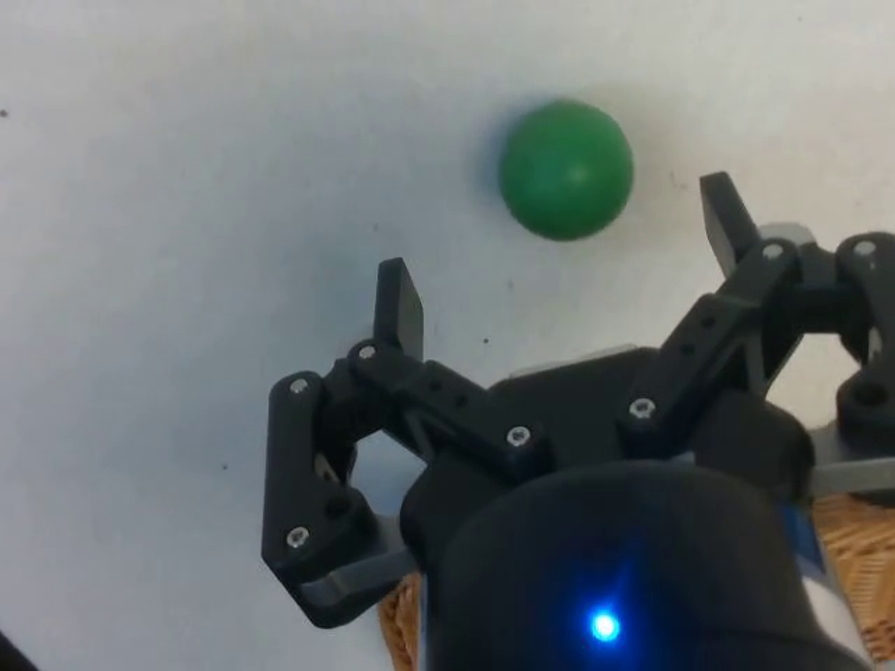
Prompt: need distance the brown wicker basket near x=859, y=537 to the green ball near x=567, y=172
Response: About 19.0 centimetres, straight-line.

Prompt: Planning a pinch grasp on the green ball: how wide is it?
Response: It measures about 4.0 centimetres.

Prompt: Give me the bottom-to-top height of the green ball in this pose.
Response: It stands 4.1 centimetres high.

